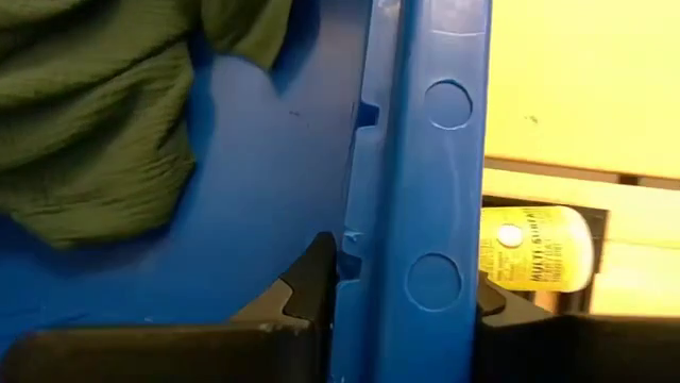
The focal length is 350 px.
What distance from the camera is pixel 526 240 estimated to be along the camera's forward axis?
0.841ft

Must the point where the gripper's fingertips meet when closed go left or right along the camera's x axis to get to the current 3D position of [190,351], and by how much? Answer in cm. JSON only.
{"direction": "left", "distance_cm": 2.5}

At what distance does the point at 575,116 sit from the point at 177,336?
0.383m

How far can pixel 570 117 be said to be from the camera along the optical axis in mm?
321

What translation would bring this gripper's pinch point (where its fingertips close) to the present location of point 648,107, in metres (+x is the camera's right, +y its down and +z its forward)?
(0.281, -0.098, 0.212)

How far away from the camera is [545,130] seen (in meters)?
0.321

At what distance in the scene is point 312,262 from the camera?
8.0 cm

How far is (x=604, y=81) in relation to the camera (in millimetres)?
319

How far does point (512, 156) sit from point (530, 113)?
0.044 meters

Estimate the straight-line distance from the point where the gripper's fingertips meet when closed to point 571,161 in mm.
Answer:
297

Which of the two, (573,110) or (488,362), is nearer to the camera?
(488,362)

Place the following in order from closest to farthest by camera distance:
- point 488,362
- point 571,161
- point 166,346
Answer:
point 166,346
point 488,362
point 571,161

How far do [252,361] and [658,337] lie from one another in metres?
0.040

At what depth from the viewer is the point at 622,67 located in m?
0.318

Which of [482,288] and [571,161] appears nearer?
[482,288]

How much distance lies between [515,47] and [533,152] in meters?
0.098

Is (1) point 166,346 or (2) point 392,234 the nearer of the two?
(1) point 166,346

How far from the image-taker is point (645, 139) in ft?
1.055

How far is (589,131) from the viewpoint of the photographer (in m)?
0.322

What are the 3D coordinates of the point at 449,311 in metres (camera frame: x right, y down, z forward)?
(0.019, 0.020, 0.058)

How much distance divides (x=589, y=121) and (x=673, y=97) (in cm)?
8.1

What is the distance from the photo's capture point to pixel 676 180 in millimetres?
316

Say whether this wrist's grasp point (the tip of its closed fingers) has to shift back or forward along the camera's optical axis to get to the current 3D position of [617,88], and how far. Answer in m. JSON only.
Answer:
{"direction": "forward", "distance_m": 0.211}

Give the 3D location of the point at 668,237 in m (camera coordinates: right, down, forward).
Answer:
(0.302, 0.041, 0.312)

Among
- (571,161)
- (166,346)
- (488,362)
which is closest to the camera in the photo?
(166,346)

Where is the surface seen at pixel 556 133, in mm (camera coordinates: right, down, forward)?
(204, -56, 321)

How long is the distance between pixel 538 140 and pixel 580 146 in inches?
1.62
